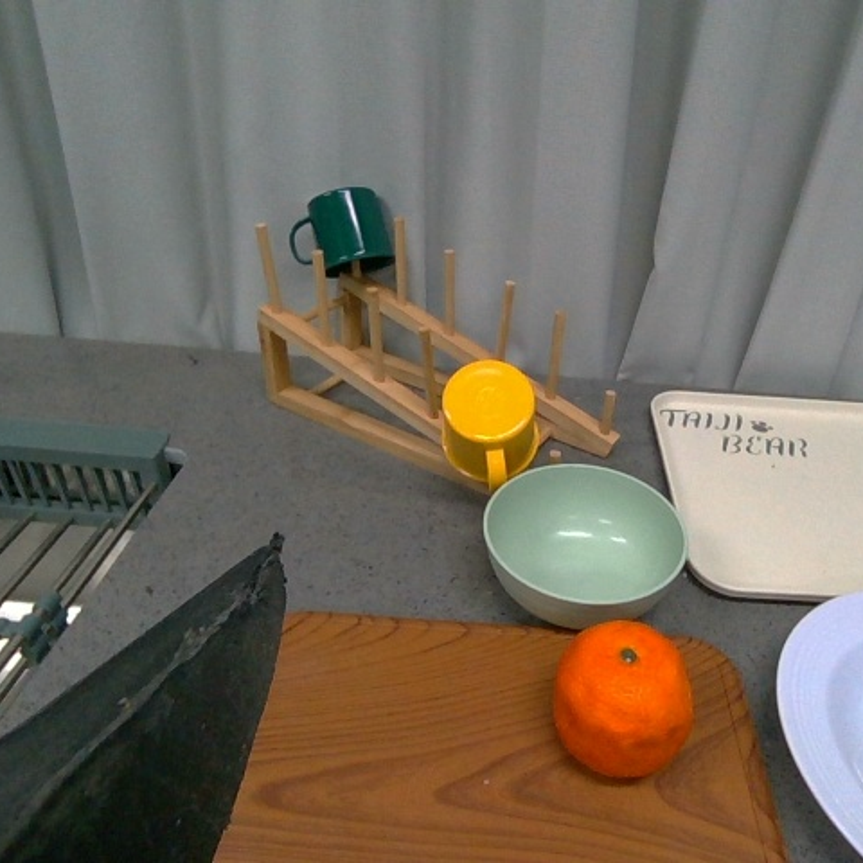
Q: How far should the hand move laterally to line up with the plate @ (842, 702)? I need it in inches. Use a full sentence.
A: With respect to the gripper tips, the lateral displacement of the plate @ (842, 702) is 7.3 in to the right.
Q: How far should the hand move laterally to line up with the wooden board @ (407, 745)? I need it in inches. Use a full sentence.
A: With respect to the gripper tips, the lateral displacement of the wooden board @ (407, 745) is 2.6 in to the left.
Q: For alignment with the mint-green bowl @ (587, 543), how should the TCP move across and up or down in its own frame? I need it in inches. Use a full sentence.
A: The in-plane displacement from the gripper axis to the mint-green bowl @ (587, 543) amounts to 1.8 in to the right and 10.4 in down.
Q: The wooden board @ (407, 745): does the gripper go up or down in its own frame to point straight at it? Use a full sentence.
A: In the gripper's frame, pointing straight at the wooden board @ (407, 745) requires the gripper to move down.
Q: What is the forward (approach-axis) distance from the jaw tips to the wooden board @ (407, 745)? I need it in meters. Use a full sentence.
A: Along the gripper's pointing direction, the wooden board @ (407, 745) lies ahead of the fingertips by 0.177 m.
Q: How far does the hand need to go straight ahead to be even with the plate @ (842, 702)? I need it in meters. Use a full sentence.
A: Projected onto the approach axis, the distance from the fingertips to the plate @ (842, 702) comes to 0.209 m.
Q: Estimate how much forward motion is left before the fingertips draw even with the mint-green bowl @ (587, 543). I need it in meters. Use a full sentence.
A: Ignoring sideways offset, the mint-green bowl @ (587, 543) is ahead of the fingertips along the approach axis by 0.344 m.
